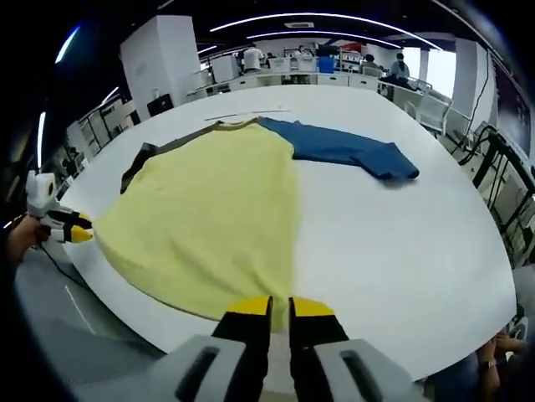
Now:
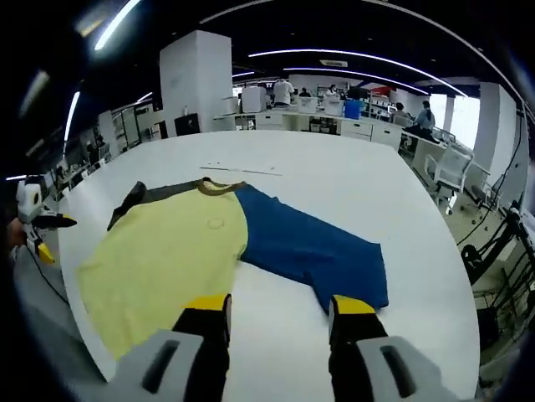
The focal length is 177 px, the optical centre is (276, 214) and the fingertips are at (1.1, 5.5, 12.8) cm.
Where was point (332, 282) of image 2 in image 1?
[374, 162]
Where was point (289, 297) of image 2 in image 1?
[348, 174]
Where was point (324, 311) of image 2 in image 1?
[379, 178]
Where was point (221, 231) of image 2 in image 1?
[262, 147]
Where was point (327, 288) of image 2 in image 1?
[372, 165]
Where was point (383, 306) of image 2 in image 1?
[415, 175]
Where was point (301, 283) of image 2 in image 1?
[351, 165]
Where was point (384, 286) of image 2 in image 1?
[410, 164]
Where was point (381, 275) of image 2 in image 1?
[404, 159]
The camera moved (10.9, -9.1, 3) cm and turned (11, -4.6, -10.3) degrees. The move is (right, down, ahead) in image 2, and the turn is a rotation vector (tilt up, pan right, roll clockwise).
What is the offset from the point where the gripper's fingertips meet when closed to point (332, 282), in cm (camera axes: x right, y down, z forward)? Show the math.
Same point in image 1: (374, 162)
Lens distortion: too large to triangulate
Depth ≈ 20.1 cm
Right of the camera ≈ 7.0 cm
Down from the camera ≈ 8.6 cm
Offset = (right, down, depth) − fingertips = (7.0, 8.6, 20.1) − (1.1, 5.5, 12.8) = (5.9, 3.1, 7.3) cm
Between the fingers? no
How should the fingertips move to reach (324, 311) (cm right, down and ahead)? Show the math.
Same point in image 1: (379, 178)
Lens distortion: too large to triangulate
Depth ≈ 17.7 cm
Right of the camera ≈ 5.6 cm
Down from the camera ≈ 11.2 cm
Offset = (right, down, depth) − fingertips = (5.6, 11.2, 17.7) − (1.1, 5.5, 12.8) = (4.5, 5.7, 4.9) cm
Between the fingers? no
